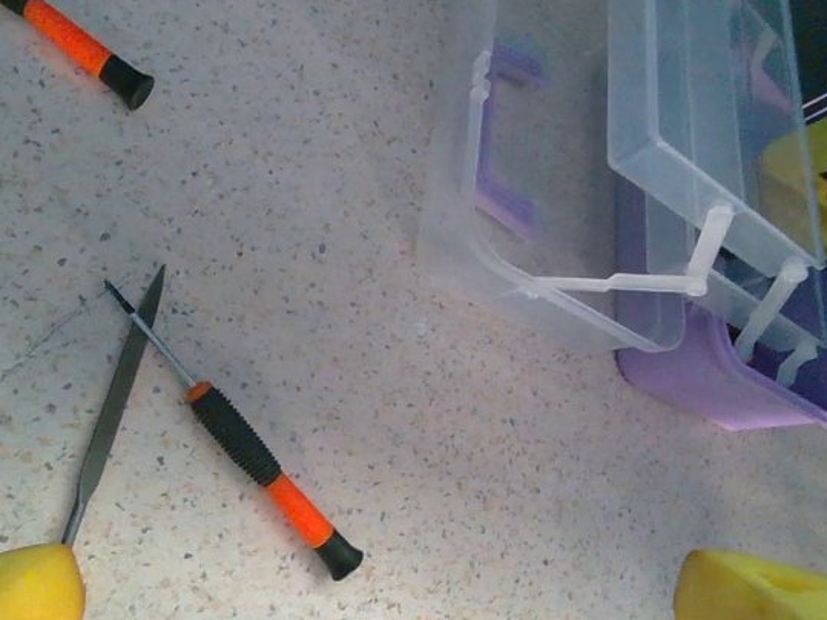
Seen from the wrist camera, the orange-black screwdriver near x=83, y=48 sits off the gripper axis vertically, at 0.077 m up.
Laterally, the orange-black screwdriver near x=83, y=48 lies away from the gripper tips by 0.114 m to the left.
